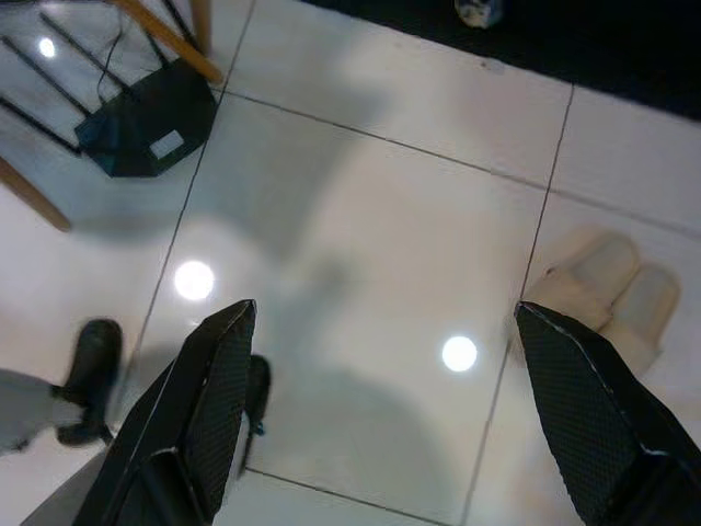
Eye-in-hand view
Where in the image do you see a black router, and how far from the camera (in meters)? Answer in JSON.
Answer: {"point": [148, 132], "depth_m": 0.698}
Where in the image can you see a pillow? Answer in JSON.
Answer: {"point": null}
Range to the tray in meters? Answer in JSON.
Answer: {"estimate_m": null}
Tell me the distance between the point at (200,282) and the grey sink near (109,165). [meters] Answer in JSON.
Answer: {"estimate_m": null}
